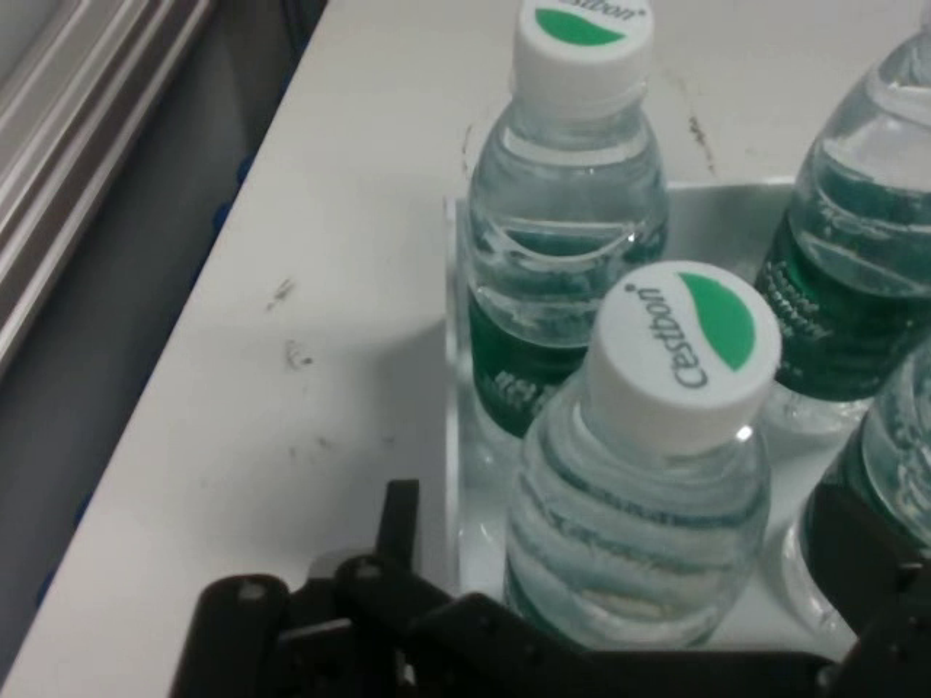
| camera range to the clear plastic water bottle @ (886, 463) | 229 mm |
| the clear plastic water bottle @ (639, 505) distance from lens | 172 mm |
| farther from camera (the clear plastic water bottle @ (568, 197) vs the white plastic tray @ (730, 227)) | The white plastic tray |
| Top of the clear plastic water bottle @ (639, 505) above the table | 192 mm |
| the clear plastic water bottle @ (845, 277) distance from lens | 269 mm |
